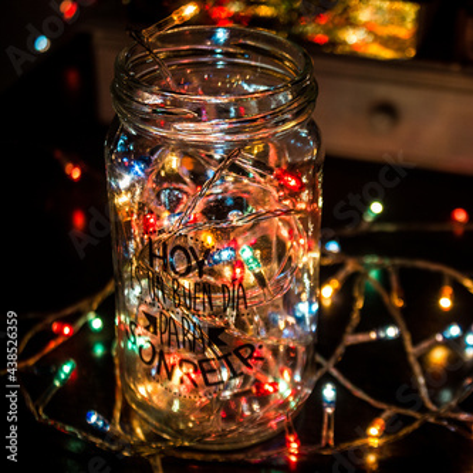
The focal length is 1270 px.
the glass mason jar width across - 7.9 cm
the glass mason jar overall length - 16.3 cm
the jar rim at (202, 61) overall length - 7.4 cm
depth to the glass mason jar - 48.9 cm
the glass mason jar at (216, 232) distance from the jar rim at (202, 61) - 6.6 cm
